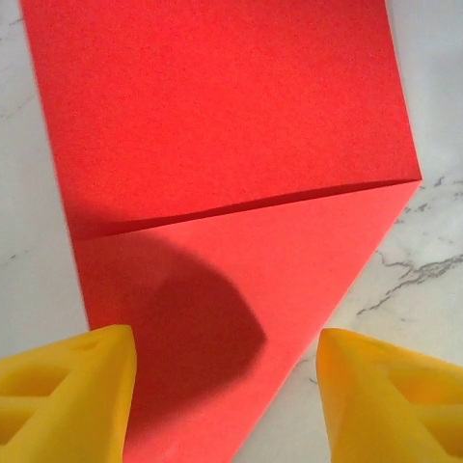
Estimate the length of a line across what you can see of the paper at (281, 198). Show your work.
Actual size: about 10.8 cm
Opposite edges: (73, 242), (418, 170)
Size in pixels = sqrt((418 - 73)^2 + (242 - 170)^2) = 352 px
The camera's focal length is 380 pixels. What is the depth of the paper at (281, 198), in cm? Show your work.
Distance = focal length * actual size / size in pixels = 380 * 10.8 / 352 = 11.7 cm
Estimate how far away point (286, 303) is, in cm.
10.7
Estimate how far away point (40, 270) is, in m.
0.129
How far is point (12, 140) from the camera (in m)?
0.140
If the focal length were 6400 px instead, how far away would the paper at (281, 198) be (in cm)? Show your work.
Distance = focal length * actual size / size in pixels = 6400 * 10.8 / 352 = 196.4 cm
